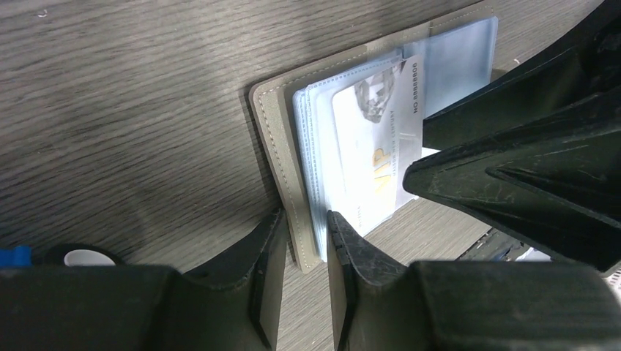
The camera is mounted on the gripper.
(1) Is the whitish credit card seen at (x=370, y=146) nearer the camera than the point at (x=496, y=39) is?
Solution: Yes
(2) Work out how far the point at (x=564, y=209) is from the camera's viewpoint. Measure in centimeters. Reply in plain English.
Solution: The point at (x=564, y=209) sits 12.2 cm from the camera.
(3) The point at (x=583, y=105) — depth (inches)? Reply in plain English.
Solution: Looking through the camera, the point at (x=583, y=105) is about 4.0 in away.
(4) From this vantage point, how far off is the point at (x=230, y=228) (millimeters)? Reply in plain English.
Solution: The point at (x=230, y=228) is at a depth of 139 mm.
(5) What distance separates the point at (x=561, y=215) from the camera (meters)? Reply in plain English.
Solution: The point at (x=561, y=215) sits 0.124 m from the camera.
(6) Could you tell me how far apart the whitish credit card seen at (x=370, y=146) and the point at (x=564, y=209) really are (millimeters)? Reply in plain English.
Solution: A straight line from the whitish credit card seen at (x=370, y=146) to the point at (x=564, y=209) would be 81 mm long.
